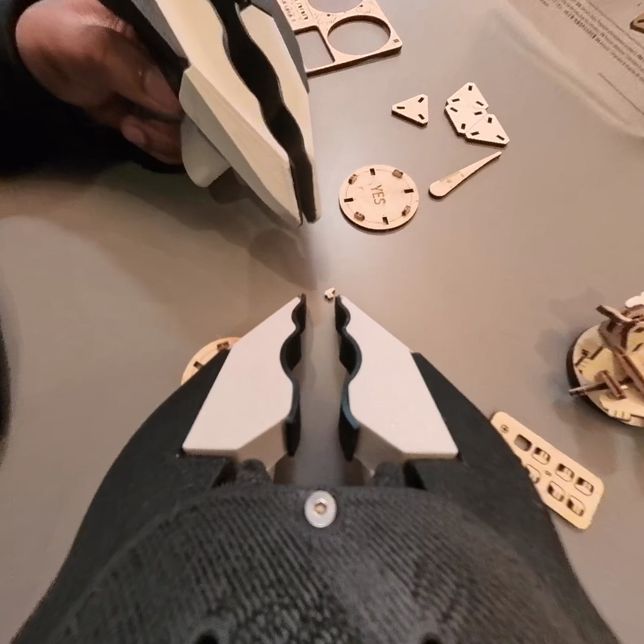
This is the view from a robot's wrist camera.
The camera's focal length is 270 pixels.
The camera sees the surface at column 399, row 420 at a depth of 0.071 m.
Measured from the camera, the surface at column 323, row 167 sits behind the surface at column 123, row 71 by 0.076 m.
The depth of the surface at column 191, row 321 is 0.163 m.
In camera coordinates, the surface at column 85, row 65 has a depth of 0.125 m.
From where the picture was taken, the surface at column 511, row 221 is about 0.174 m away.
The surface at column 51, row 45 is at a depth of 0.124 m.
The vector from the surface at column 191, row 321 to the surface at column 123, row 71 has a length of 0.118 m.
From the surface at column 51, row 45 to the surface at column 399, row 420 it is 0.217 m.
